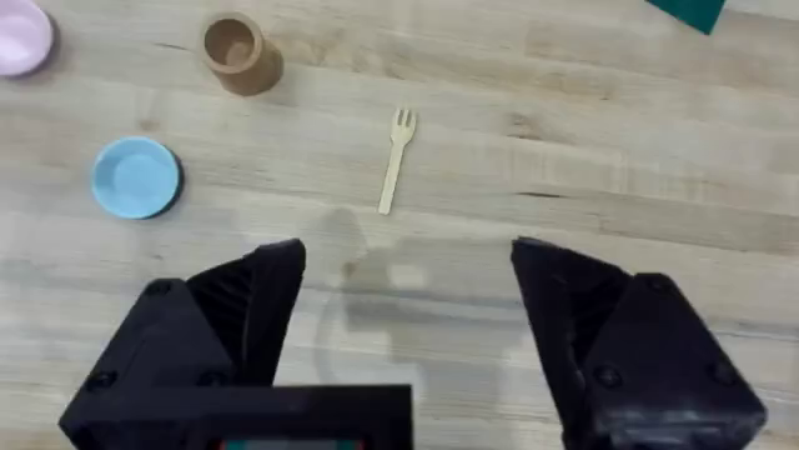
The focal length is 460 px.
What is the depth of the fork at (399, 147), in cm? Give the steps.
Physical size: about 11.2 cm
Edge pixels: (386, 213), (407, 108)
Size in the image = sqrt((407 - 386)^2 + (213 - 108)^2) = 107 px
Distance from the camera = focal length * physical size / size in the image = 460 * 11.2 / 107 = 48.1 cm
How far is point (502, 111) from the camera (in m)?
0.49
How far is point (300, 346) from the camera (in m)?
0.45
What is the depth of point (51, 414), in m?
0.42
